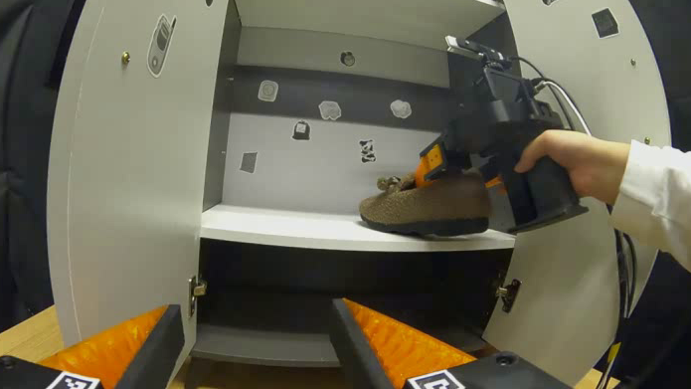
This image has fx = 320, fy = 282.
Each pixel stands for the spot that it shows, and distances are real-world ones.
point x=419, y=293–point x=88, y=215 distance: 0.705 metres
depth at point x=28, y=68: 0.530 metres
point x=288, y=35 depth: 0.630 metres
